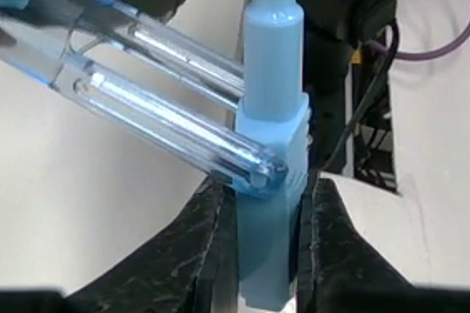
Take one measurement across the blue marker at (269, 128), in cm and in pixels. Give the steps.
True span ≈ 1.3 cm
Endpoints: (236, 128), (308, 128)
Span in pixels = 308 - 236 = 72 px
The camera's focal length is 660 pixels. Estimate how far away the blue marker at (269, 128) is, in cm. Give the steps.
Depth = focal length * true span / span in pixels = 660 * 1.3 / 72 = 11.9 cm
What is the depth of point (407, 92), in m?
0.575
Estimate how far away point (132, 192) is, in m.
0.427
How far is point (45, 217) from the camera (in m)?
0.399
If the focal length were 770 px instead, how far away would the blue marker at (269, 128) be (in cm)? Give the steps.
Depth = focal length * true span / span in pixels = 770 * 1.3 / 72 = 13.9 cm
